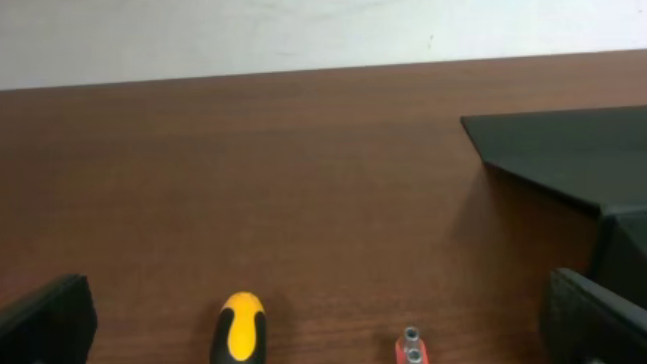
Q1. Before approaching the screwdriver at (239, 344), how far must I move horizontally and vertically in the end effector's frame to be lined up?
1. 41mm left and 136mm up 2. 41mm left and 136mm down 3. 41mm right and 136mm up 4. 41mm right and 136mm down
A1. 2

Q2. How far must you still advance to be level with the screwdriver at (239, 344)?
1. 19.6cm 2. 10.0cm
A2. 2

